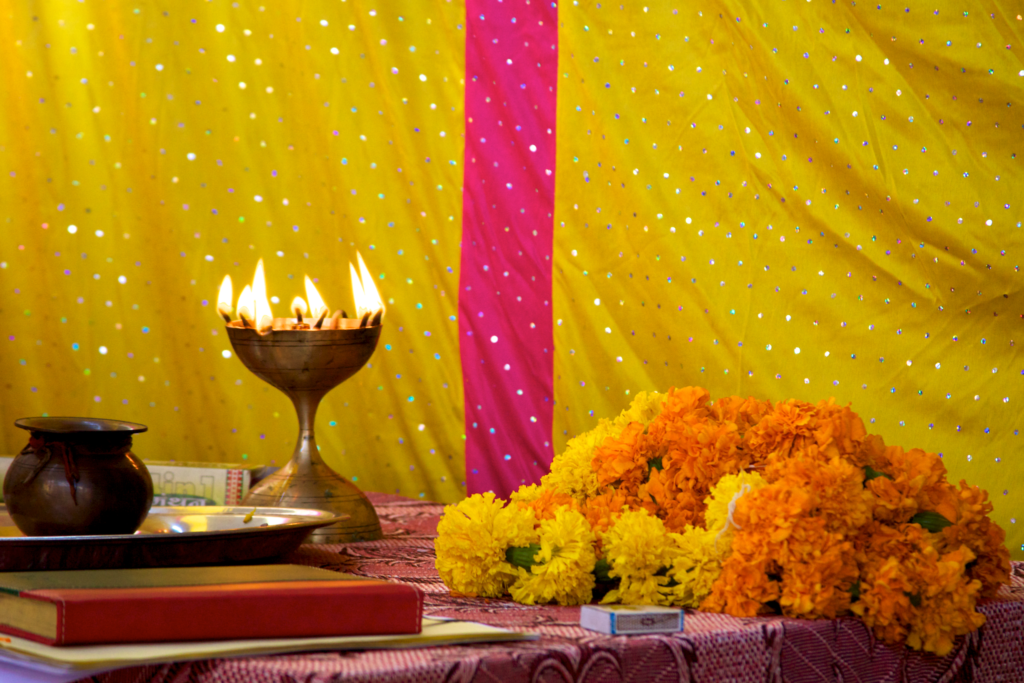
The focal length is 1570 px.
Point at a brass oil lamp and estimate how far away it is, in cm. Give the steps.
Position in the image: (307, 383)
Endpoints: (262, 260), (328, 541)
Size in the image = sqrt((328 - 262)**2 + (541 - 260)**2) = 289 px
Real size ~ 19.2 cm
Depth = focal length * real size / size in the image = 1570 * 19.2 / 289 = 104.3 cm
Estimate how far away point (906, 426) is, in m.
1.090
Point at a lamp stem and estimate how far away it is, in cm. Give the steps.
Position in the image: (306, 429)
Endpoints: (305, 472), (307, 391)
Size in the image = sqrt((307 - 305)**2 + (472 - 391)**2) = 81 px
Real size ~ 5.5 cm
Depth = focal length * real size / size in the image = 1570 * 5.5 / 81 = 106.6 cm
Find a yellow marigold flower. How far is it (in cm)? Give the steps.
Position in the image: (480, 544)
Endpoints: (454, 592), (504, 501)
Size in the image = sqrt((504 - 454)**2 + (592 - 501)**2) = 104 px
Real size ~ 5.6 cm
Depth = focal length * real size / size in the image = 1570 * 5.6 / 104 = 84.5 cm
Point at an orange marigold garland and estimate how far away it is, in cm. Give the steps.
Position in the image: (738, 522)
Endpoints: (448, 510), (1005, 535)
Size in the image = sqrt((1005 - 448)**2 + (535 - 510)**2) = 558 px
Real size ~ 29.4 cm
Depth = focal length * real size / size in the image = 1570 * 29.4 / 558 = 82.7 cm
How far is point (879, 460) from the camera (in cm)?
84.7
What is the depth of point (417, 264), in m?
1.422
